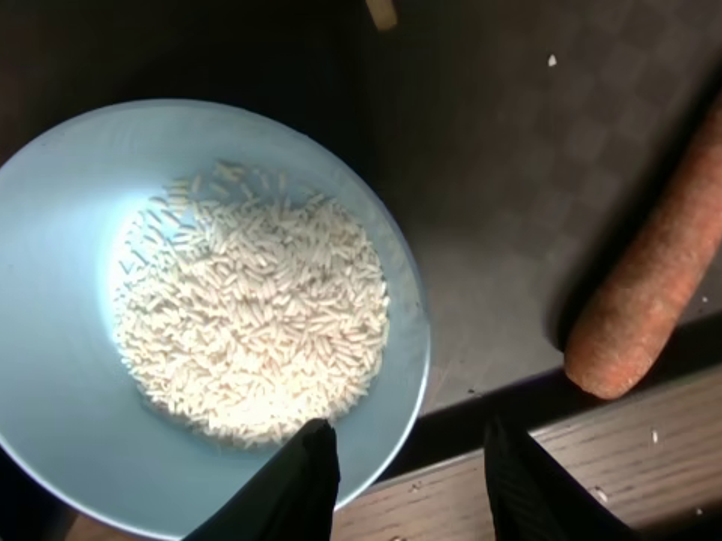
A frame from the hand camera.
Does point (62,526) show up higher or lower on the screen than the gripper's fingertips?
Lower.
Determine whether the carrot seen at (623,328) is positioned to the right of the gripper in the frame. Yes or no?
Yes.
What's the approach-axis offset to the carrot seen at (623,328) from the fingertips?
5.6cm.
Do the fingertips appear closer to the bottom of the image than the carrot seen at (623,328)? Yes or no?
Yes.
